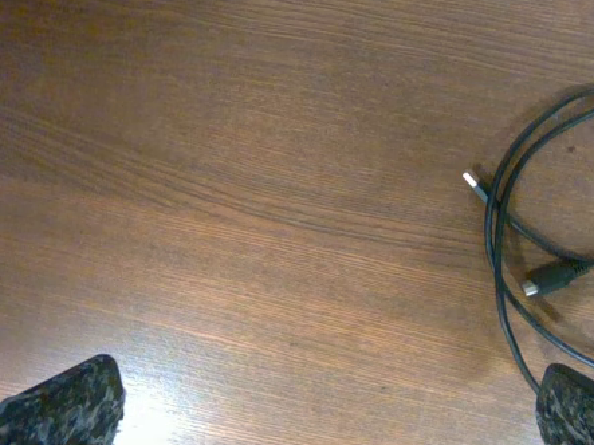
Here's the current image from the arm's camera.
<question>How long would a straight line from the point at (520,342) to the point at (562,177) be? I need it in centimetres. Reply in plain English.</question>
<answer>13.8 centimetres or so.</answer>
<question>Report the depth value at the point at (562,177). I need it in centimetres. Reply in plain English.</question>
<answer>Estimated at 33.5 centimetres.</answer>
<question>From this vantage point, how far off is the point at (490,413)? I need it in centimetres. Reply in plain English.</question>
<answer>About 32.9 centimetres from the camera.</answer>
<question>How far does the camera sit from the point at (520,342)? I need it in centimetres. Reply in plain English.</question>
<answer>Close to 33.0 centimetres.</answer>
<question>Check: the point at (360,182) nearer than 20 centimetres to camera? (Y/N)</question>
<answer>N</answer>
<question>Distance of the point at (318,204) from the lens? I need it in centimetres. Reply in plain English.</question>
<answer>The depth is 37.3 centimetres.</answer>
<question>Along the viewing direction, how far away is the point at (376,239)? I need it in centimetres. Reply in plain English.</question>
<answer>It's about 36.0 centimetres away.</answer>
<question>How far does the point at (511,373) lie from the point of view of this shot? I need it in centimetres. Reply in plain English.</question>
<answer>It's about 32.8 centimetres away.</answer>
